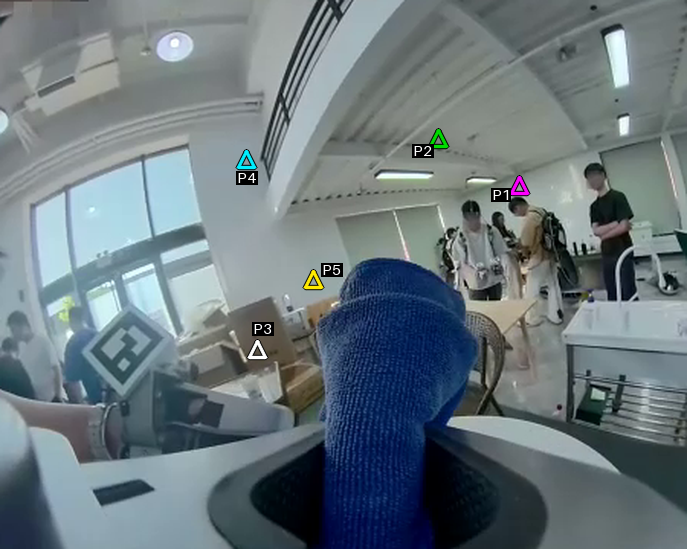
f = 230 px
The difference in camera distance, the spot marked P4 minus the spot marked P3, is 1.53 metres.
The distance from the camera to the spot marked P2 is 3.04 metres.
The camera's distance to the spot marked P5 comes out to 4.38 metres.
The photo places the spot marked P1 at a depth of 4.58 metres.
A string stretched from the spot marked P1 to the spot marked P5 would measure 5.35 metres.
